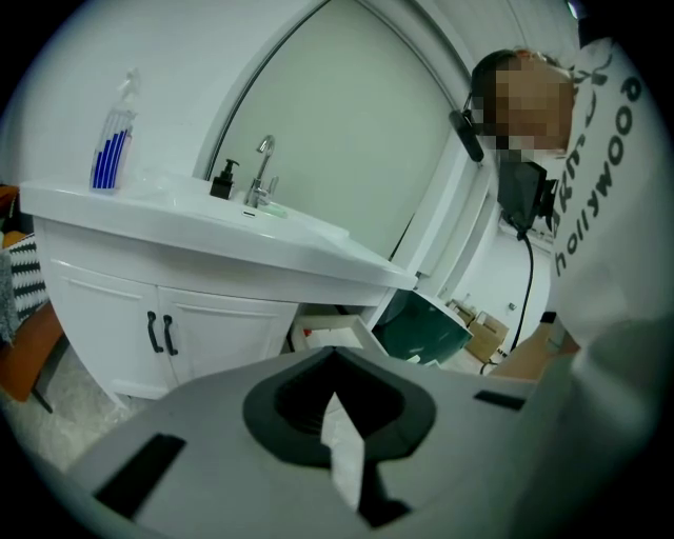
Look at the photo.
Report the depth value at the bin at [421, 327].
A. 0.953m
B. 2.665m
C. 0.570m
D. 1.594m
A.
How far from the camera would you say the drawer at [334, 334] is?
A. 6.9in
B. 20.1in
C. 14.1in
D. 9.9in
B.
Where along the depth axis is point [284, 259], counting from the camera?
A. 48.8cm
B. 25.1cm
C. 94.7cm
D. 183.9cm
B.
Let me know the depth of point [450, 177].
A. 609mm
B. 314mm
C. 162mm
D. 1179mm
D.
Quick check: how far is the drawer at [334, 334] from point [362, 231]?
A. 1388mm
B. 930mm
B.
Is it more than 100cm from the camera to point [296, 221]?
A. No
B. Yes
A.
